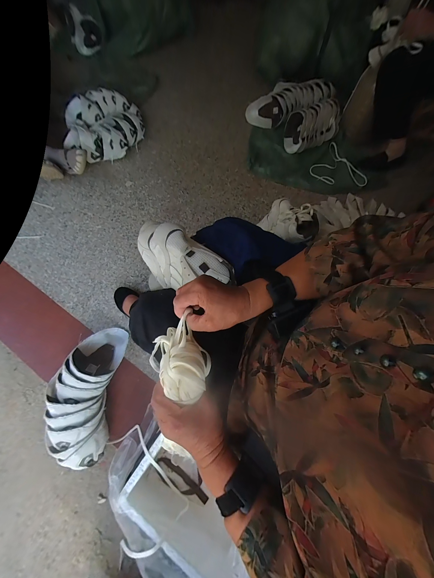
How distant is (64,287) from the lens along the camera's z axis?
0.904m

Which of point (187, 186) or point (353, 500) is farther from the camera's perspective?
point (187, 186)

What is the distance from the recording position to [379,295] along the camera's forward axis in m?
0.195

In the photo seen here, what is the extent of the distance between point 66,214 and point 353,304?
50.00 inches

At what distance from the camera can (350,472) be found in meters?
0.161

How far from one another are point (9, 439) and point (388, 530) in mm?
1080

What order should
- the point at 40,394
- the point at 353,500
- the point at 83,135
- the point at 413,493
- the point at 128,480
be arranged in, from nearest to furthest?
the point at 413,493
the point at 353,500
the point at 128,480
the point at 40,394
the point at 83,135

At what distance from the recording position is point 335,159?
3.783 feet

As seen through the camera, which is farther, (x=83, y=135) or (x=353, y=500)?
(x=83, y=135)

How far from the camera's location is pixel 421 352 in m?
0.172

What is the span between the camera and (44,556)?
2.125ft

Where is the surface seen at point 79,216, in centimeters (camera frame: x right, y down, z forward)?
(-67.3, -35.4, 105.6)

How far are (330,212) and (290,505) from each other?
972 millimetres

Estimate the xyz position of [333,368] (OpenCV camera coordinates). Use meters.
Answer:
(0.121, 0.083, 0.226)

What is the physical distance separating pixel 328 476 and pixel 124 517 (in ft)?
1.960

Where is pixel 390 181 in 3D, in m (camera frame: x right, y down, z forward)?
(0.895, -0.555, 1.117)

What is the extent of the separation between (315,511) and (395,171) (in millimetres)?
1514

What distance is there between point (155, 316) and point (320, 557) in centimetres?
35.8

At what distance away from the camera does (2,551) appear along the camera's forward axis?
657 mm

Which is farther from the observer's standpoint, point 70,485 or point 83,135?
point 83,135

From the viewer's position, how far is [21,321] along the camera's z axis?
84.9cm

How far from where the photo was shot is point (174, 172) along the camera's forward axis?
3.835 feet

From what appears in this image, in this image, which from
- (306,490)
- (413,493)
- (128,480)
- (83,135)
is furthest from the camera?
(83,135)
